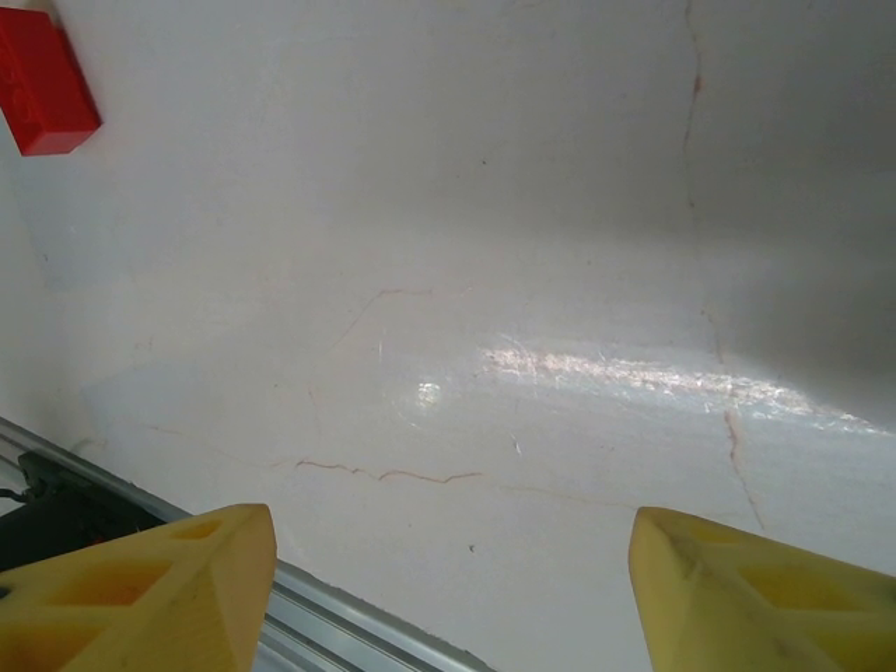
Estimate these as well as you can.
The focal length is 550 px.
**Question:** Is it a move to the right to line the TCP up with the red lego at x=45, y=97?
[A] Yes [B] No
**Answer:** B

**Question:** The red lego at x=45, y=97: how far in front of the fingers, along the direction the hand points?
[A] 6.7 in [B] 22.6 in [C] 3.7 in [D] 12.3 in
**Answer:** A

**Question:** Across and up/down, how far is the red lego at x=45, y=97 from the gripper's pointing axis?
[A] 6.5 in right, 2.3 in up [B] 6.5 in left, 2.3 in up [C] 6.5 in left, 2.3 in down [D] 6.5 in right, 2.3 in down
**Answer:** B

